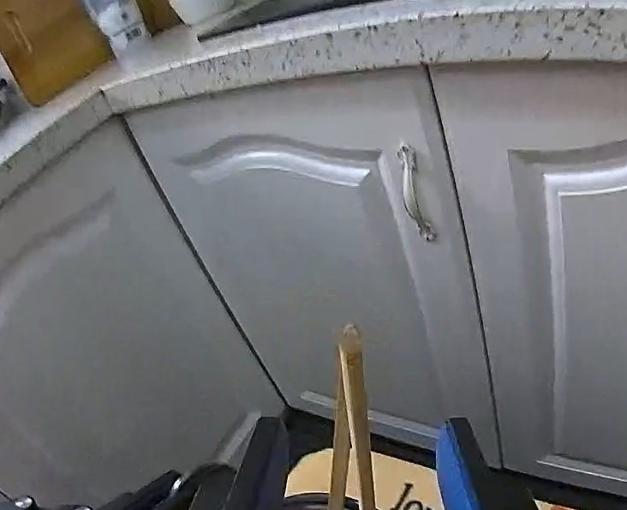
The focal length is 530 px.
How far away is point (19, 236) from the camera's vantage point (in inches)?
22.87

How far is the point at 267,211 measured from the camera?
652 mm

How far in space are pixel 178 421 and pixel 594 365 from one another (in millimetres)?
632

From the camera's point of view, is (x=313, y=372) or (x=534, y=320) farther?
(x=313, y=372)

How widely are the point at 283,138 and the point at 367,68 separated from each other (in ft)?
0.522

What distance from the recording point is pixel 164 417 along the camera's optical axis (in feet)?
2.609

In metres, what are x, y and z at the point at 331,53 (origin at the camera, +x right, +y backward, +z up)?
(0.013, -0.423, 0.170)

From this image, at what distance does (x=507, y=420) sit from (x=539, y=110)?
47.1cm

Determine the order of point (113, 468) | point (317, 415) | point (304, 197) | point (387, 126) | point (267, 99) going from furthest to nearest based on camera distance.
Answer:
point (317, 415), point (113, 468), point (304, 197), point (267, 99), point (387, 126)

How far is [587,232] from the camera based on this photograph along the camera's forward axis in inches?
16.68

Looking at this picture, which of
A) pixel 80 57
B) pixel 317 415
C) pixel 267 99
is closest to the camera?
pixel 267 99

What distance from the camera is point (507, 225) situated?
471 mm

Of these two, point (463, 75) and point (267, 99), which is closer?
point (463, 75)

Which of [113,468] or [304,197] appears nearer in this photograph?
[304,197]

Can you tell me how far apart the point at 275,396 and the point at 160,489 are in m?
0.838

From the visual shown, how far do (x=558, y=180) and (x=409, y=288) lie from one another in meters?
0.239

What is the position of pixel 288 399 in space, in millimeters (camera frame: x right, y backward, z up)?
(-52, -1019, -283)

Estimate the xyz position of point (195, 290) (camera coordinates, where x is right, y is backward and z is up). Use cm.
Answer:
(-18.8, -82.8, -5.4)

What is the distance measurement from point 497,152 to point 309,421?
0.736 m

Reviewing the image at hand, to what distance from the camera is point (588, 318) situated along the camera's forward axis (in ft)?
1.581

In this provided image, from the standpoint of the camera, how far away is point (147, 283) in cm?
75.3

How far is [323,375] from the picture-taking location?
0.871 metres

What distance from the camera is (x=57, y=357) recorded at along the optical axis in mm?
638
